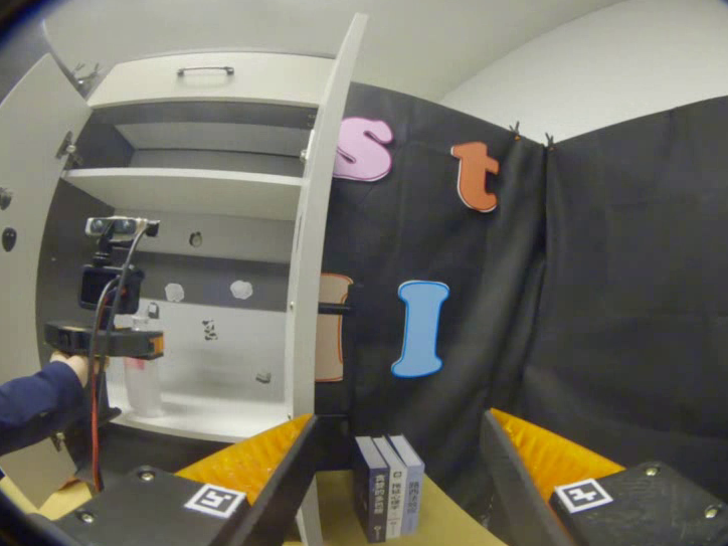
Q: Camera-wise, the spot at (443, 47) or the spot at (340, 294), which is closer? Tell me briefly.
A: Closer: the spot at (340, 294)
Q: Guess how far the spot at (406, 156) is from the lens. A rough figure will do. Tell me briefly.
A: It's 35 inches away.
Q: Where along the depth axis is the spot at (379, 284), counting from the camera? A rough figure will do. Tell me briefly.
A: 35 inches, roughly.
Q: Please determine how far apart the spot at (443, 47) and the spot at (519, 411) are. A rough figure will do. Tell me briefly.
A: Somewhere around 90 inches.
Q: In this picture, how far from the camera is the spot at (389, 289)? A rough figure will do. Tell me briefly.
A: Maybe 35 inches.
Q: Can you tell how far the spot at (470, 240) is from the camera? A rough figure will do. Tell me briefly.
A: 36 inches from the camera.
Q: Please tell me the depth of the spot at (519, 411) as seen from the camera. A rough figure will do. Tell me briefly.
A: Estimated at 36 inches.
